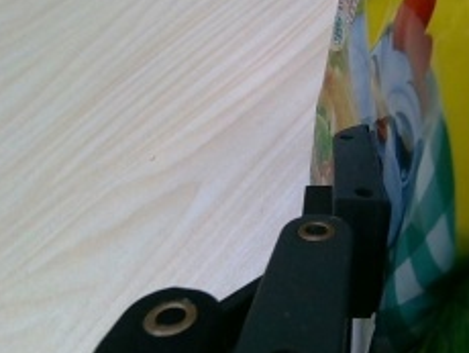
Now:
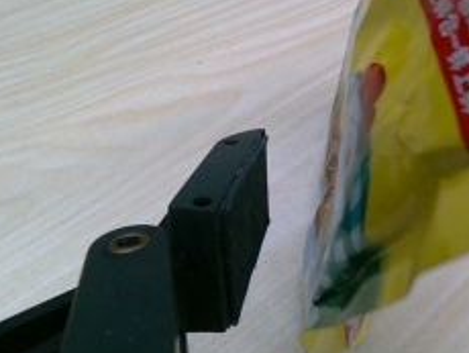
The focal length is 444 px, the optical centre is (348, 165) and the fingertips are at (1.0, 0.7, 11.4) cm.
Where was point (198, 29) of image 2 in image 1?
[148, 116]
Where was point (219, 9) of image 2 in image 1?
[167, 83]
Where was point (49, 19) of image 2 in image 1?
[2, 150]
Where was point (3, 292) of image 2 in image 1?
out of view
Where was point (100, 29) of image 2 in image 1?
[52, 147]
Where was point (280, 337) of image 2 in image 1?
out of view
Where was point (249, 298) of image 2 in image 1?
out of view
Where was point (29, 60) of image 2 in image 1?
out of view
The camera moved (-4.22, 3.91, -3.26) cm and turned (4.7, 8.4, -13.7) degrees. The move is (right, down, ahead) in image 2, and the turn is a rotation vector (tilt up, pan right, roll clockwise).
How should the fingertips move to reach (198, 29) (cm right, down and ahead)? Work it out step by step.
In image 1: (148, 116)
Lens distortion: small
Corrected for the turn = (148, 116) rotated by (-4.7, -8.4, 13.7) degrees = (82, 93)
Shift in x = 82 - 198 = -116 px
Pixels from centre = 82 - 348 = -266 px
Depth = (focal length * move right - pixels from centre * move ahead) / shift = (444 * (-4.22) - (-266) * (-3.26)) / (-116) = (-1873.68 - 867.16) / (-116) = -2740.84 / (-116) = 23.6 cm
Right of the camera = (x - centre x) * depth / focal length = (198 - 348) * 23.6 / 444 = -8.0 cm
Down from the camera = (y - centre y) * depth / focal length = (29 - 165) * 23.6 / 444 = -7.2 cm
From the fingertips = (right, down, depth) - fingertips = (-8.0, -7.2, 23.6) - (1.0, 0.7, 11.4) = (-9.0, -7.9, 12.2) cm
Is that point where the fingertips would close? no
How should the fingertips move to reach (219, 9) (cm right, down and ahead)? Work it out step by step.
In image 1: (167, 83)
Lens distortion: small
Corrected for the turn = (167, 83) rotated by (-4.7, -8.4, 13.7) degrees = (112, 65)
Shift in x = 112 - 219 = -107 px
Pixels from centre = 112 - 348 = -236 px
Depth = (focal length * move right - pixels from centre * move ahead) / shift = (444 * (-4.22) - (-236) * (-3.26)) / (-107) = (-1873.68 - 769.36) / (-107) = -2643.04 / (-107) = 24.7 cm
Right of the camera = (x - centre x) * depth / focal length = (219 - 348) * 24.7 / 444 = -7.2 cm
Down from the camera = (y - centre y) * depth / focal length = (9 - 165) * 24.7 / 444 = -8.7 cm
From the fingertips = (right, down, depth) - fingertips = (-7.2, -8.7, 24.7) - (1.0, 0.7, 11.4) = (-8.2, -9.4, 13.3) cm
Is that point where the fingertips would close? no
